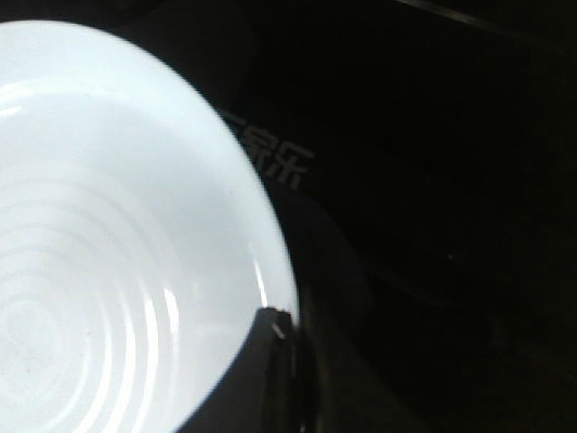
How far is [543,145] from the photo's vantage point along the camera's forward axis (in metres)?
0.17

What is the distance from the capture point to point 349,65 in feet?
0.63

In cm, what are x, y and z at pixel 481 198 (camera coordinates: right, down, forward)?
(6.1, -0.6, 17.1)

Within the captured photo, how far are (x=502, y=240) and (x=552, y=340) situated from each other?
31 millimetres

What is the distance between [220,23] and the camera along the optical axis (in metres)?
0.21

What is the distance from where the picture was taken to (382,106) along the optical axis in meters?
0.19

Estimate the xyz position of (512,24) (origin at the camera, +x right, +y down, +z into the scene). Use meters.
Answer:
(0.075, -0.065, 0.179)

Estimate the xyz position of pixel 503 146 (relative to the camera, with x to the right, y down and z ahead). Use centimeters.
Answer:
(6.9, -2.3, 17.2)

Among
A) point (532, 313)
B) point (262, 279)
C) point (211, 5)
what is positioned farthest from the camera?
point (211, 5)

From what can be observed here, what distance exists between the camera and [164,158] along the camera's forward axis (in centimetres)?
13.3

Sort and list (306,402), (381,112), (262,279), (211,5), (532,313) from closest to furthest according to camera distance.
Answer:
(306,402), (262,279), (532,313), (381,112), (211,5)

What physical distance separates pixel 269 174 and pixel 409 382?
3.29 inches

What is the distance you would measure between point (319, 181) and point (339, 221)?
0.63 inches

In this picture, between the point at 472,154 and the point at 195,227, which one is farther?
the point at 472,154

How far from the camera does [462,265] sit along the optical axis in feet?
0.55

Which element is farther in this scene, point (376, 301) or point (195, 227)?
point (376, 301)

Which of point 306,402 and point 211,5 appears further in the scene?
point 211,5

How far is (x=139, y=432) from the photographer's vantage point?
13.2 centimetres

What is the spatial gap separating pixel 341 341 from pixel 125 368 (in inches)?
2.59

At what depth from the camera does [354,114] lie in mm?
188

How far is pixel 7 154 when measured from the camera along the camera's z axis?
14.6cm

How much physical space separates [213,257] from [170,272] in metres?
0.01

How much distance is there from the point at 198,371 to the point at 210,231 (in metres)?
0.03
